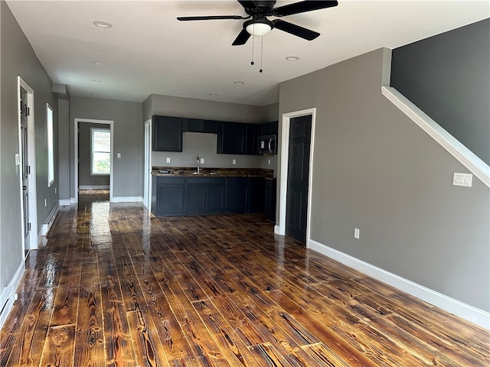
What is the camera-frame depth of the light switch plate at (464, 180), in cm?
284.8
